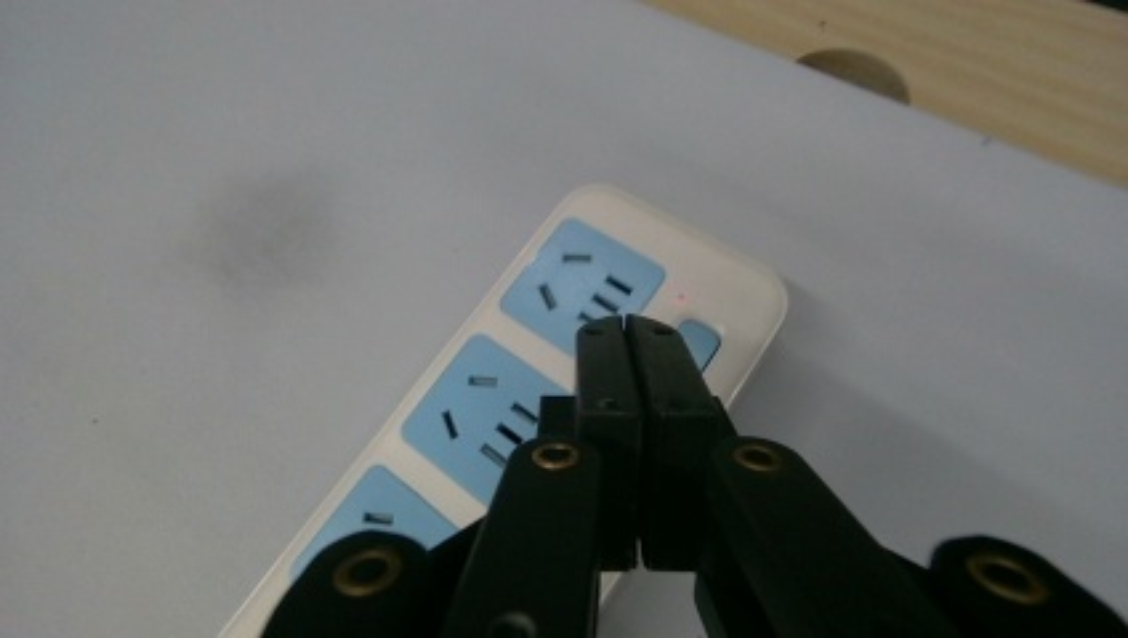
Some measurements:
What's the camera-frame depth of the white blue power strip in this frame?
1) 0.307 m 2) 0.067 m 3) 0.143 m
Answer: 3) 0.143 m
